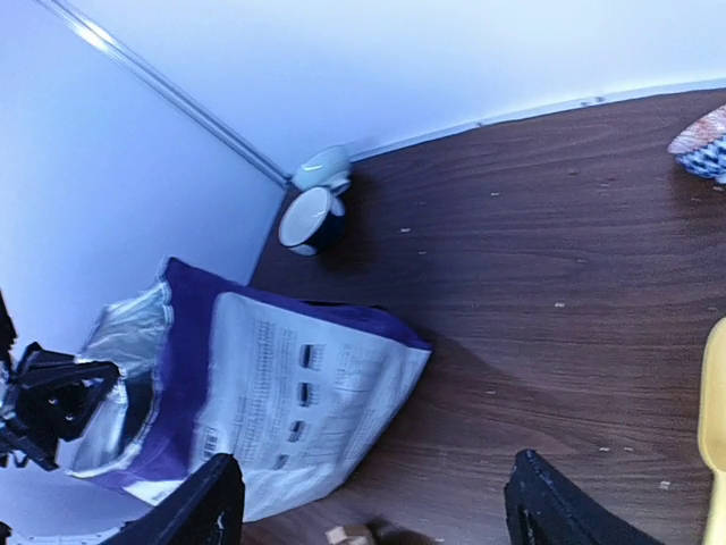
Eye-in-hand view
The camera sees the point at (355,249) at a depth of 604mm.
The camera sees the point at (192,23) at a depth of 515mm.
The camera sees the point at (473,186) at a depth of 513mm.
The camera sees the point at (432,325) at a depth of 452mm.
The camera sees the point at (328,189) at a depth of 651mm.
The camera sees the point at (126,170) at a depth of 612mm.
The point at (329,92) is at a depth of 611mm.
